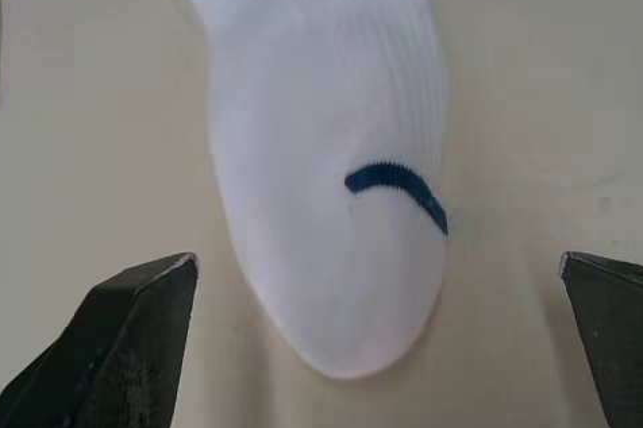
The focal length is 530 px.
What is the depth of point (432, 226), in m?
0.130
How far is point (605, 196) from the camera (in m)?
0.131
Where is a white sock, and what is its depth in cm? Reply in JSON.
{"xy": [328, 185], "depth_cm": 13.2}
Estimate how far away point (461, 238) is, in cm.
13.5
